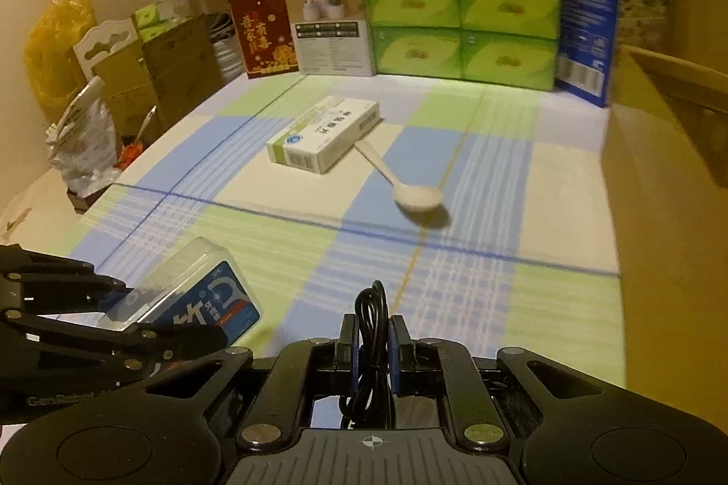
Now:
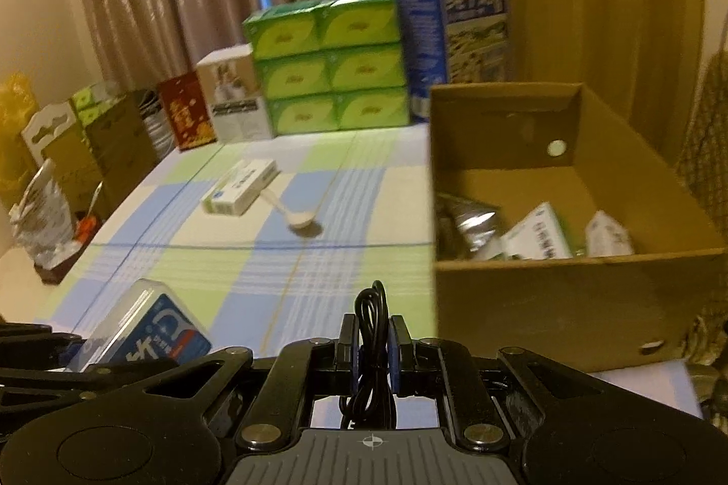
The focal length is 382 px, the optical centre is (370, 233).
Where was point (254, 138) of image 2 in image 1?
[348, 72]
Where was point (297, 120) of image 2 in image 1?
[408, 57]
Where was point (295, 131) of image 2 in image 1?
[403, 71]
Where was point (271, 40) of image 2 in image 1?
out of view
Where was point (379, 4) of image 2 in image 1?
out of view
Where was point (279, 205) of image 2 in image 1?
[383, 169]
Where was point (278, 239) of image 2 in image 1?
[382, 222]
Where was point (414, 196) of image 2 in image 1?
[577, 193]
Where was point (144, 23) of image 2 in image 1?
out of view
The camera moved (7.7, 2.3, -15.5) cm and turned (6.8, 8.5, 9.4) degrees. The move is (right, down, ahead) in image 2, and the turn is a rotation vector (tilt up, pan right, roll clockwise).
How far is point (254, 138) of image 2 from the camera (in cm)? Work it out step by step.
Match in image 1: (348, 72)
Lens distortion: too large to triangulate
Depth by eye ≈ 70.7 cm
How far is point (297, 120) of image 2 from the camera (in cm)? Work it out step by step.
Match in image 1: (408, 57)
Lens distortion: too large to triangulate
Depth by eye ≈ 67.9 cm
